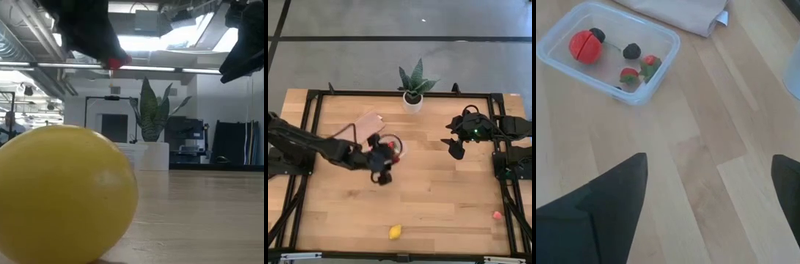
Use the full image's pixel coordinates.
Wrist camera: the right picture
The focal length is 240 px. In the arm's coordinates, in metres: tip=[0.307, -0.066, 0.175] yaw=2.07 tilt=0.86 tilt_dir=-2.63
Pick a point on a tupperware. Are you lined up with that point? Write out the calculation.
Tupperware: at (608, 51)
Where the gripper would land if lowered vertically: (699, 228)
Gap right in the image ≈ -0.141 m
Gap up in the image ≈ 0.256 m
Image right, in the arm's axes = (cos(yaw), sin(yaw)) = (cos(2.07), sin(2.07)) = (-0.479, 0.878)
Image up, in the arm's axes = (-sin(yaw), cos(yaw)) = (-0.878, -0.479)
Move = gap right × image right + gap up × image up = -0.141 × (-0.479, 0.878) + 0.256 × (-0.878, -0.479) = (-0.157, -0.246) m
Target = tip + move = (0.307, -0.066) + (-0.157, -0.246) = (0.150, -0.312) m
Distance to move = √((-0.157)² + (-0.246)²) = 0.292 m
Lined up (within 0.02 m)? 0.292 ≥ 0.02, so no
